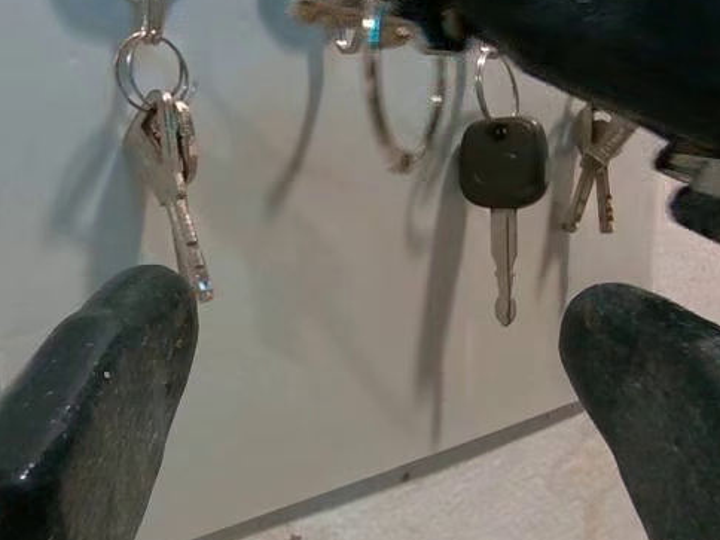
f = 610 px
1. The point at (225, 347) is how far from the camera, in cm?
20.4cm
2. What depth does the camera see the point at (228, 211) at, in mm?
194mm
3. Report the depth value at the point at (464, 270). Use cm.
25.4cm
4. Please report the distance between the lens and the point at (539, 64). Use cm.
12.6cm
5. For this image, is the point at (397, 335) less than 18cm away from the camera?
no
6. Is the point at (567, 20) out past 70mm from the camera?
yes
